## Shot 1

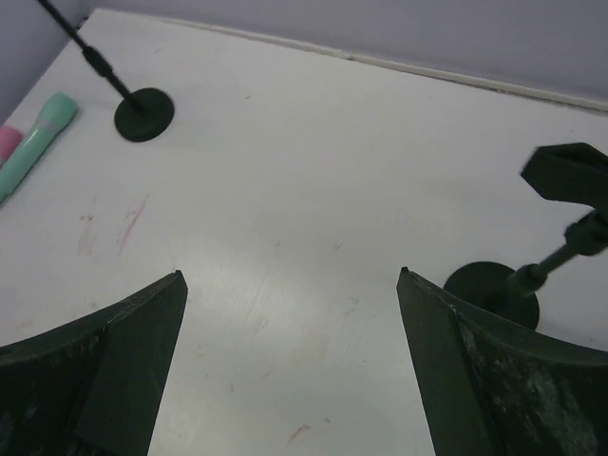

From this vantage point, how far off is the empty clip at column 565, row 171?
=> Somewhere near 18.8 centimetres.
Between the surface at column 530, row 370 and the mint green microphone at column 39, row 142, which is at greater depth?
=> The mint green microphone at column 39, row 142 is more distant.
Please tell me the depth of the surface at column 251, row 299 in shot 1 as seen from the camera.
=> It's about 50.6 centimetres away.
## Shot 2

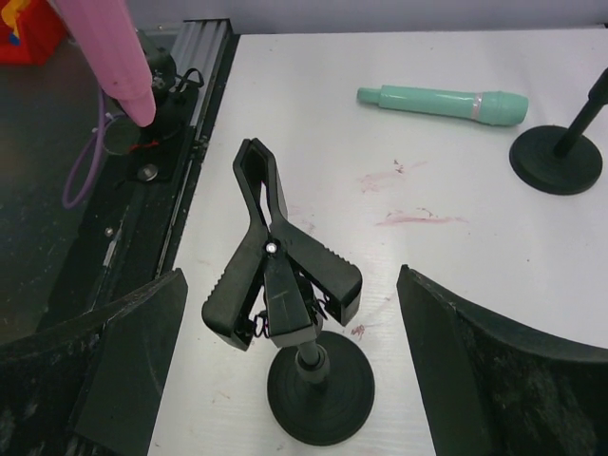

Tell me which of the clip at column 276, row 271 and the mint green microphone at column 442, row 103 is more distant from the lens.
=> That would be the mint green microphone.
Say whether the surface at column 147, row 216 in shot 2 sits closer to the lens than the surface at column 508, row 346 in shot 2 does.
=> no
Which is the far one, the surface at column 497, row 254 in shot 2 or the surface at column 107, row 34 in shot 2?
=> The surface at column 497, row 254 in shot 2 is further away.
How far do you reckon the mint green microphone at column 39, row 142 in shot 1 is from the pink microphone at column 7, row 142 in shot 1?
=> Somewhere around 5.6 centimetres.
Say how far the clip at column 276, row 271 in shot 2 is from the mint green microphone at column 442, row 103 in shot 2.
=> Close to 49.4 centimetres.
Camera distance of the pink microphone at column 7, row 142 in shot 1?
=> It's about 65.0 centimetres away.
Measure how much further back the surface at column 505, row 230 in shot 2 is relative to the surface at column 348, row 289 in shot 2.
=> Roughly 33.7 centimetres.
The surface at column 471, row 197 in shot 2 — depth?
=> 48.1 centimetres from the camera.
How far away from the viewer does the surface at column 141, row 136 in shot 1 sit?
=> Depth: 63.4 centimetres.
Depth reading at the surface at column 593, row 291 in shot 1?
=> Estimated at 43.9 centimetres.
